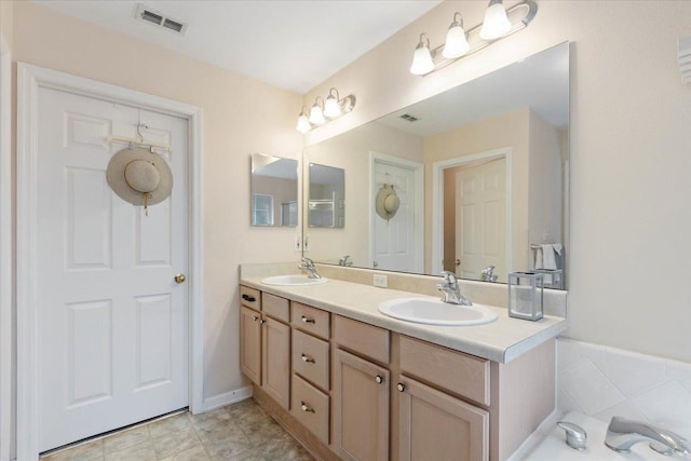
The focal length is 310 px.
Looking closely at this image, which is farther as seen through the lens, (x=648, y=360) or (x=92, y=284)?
(x=92, y=284)

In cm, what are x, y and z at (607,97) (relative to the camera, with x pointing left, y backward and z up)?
(-95, -115, 48)

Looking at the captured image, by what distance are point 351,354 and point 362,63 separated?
185 centimetres

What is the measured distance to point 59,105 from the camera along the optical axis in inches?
69.3

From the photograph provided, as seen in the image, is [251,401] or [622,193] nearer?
[622,193]

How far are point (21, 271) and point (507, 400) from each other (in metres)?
2.26

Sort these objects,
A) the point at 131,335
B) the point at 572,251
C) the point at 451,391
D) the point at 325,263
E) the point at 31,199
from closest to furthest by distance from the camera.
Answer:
the point at 451,391
the point at 572,251
the point at 31,199
the point at 131,335
the point at 325,263

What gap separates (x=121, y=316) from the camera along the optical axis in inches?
76.1

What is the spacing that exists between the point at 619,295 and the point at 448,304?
2.03ft

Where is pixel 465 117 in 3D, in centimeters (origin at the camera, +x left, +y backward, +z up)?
(-60, -158, 57)

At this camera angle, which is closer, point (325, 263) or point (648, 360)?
point (648, 360)

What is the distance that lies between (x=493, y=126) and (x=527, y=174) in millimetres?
285

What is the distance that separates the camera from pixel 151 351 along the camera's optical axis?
6.68 feet

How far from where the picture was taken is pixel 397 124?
1922 millimetres

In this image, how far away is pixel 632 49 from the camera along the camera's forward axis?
1091 mm

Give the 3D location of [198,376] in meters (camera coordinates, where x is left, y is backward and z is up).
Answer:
(1.00, -2.14, -0.99)

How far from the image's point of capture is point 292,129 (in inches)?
104

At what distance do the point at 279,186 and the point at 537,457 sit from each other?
2.18 m

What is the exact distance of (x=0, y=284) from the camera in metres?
1.50

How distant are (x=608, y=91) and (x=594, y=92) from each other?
0.04 meters

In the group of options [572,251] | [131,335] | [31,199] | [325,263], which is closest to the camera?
[572,251]

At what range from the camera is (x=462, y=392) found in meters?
0.98

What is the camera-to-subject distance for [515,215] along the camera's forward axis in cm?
139
